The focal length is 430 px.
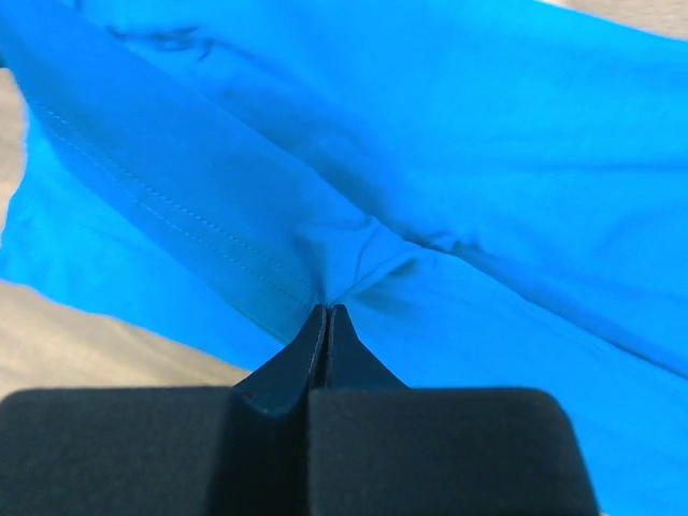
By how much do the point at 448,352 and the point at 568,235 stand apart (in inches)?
2.94

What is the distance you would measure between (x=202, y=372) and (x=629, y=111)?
245 millimetres

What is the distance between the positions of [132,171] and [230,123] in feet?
0.159

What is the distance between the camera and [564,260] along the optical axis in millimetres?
185

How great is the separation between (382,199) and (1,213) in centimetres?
24.4

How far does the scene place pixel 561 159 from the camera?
0.588 feet

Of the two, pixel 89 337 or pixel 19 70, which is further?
pixel 89 337

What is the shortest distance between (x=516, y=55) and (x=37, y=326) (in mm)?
316

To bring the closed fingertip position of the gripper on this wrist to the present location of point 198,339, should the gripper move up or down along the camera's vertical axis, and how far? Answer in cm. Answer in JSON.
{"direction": "down", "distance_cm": 2.5}

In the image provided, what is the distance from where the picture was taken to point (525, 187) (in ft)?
0.605

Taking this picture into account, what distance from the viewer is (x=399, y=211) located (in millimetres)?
198

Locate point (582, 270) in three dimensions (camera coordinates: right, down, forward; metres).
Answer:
(0.103, 0.004, 0.184)

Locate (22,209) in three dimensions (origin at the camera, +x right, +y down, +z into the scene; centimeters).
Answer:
(-19.8, -3.2, 25.6)

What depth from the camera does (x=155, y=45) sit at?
218 millimetres

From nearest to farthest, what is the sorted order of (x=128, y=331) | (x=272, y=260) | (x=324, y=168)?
(x=272, y=260), (x=324, y=168), (x=128, y=331)

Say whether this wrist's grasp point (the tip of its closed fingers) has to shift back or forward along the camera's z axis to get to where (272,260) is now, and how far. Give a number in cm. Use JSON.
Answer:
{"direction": "forward", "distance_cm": 3.0}

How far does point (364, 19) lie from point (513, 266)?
5.11 inches

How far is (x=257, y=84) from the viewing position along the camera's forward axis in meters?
0.208

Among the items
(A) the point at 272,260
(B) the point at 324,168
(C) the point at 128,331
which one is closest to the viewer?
(A) the point at 272,260

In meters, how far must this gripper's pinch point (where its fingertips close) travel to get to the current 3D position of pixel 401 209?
0.072

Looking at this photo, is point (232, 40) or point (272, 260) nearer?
point (272, 260)

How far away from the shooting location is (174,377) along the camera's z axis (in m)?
0.250

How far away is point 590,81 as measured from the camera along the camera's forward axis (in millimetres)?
172

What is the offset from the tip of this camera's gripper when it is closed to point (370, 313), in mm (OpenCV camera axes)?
(17, 6, 56)

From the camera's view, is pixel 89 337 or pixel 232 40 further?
pixel 89 337

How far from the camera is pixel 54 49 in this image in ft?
0.637

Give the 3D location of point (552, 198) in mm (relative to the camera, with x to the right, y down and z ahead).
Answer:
(89, -27, 182)
